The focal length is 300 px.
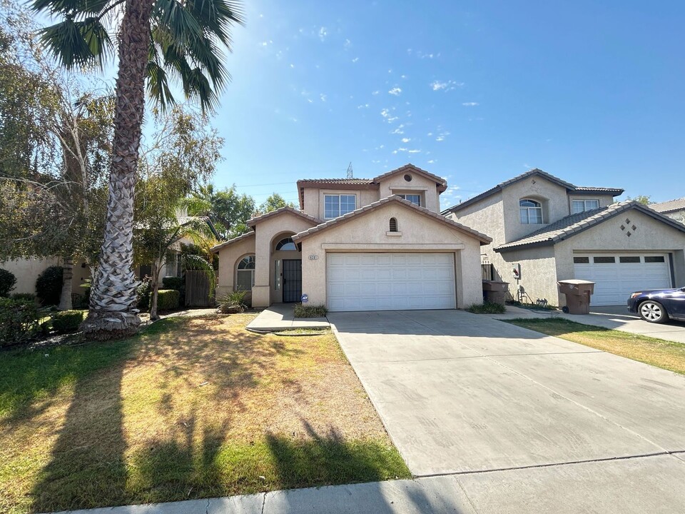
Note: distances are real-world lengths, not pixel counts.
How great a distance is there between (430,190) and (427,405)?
14503 millimetres

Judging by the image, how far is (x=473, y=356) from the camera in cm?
622

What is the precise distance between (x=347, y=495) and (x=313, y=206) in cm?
1476

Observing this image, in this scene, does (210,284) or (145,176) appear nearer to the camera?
(145,176)

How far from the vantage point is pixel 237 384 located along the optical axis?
4.94m

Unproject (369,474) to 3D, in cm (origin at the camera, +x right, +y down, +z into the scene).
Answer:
(26, 202, 277)

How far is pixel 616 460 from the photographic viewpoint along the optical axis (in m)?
2.97

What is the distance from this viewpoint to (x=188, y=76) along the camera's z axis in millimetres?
10641

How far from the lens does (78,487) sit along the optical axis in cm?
264

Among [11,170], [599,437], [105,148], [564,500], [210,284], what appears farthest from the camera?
[210,284]

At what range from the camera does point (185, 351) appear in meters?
6.96

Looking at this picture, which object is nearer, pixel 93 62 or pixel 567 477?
pixel 567 477

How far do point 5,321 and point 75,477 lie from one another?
7.05 meters

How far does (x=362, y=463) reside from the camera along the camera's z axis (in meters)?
2.92

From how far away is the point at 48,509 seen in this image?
7.97 ft

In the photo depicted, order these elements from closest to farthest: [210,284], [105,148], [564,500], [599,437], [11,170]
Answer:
[564,500]
[599,437]
[11,170]
[105,148]
[210,284]

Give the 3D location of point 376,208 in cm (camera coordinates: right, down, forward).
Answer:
(136, -196, 1194)

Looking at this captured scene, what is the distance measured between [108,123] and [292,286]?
1022cm

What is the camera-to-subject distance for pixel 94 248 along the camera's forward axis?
9.62m

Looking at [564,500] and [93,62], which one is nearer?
[564,500]

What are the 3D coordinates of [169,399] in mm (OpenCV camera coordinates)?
(-2577, 2120, 4438)

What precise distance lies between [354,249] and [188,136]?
790 centimetres

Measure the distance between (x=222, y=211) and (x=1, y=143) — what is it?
94.1ft
